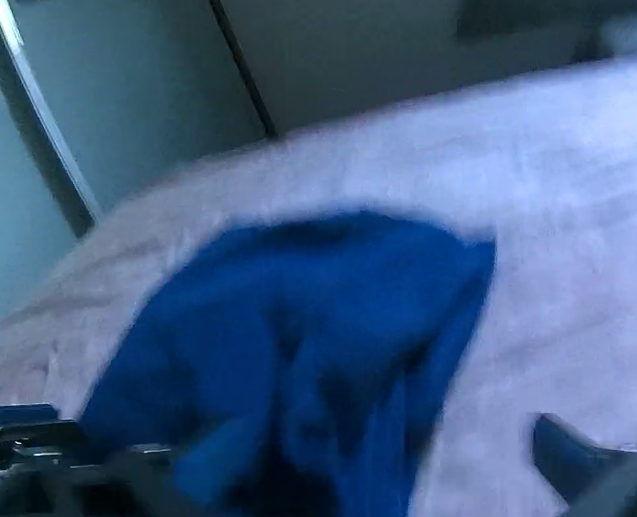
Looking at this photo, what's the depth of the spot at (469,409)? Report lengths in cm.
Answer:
19.6 cm
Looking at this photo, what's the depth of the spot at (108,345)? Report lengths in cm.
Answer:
41.3 cm
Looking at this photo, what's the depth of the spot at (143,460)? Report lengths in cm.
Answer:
8.8 cm
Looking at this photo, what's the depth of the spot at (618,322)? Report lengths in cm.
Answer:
19.6 cm
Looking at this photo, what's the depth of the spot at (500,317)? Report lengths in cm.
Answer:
23.7 cm
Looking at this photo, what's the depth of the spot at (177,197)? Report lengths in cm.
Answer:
75.1 cm
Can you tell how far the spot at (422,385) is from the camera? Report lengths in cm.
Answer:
20.2 cm
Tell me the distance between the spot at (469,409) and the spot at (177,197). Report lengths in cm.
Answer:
64.4 cm
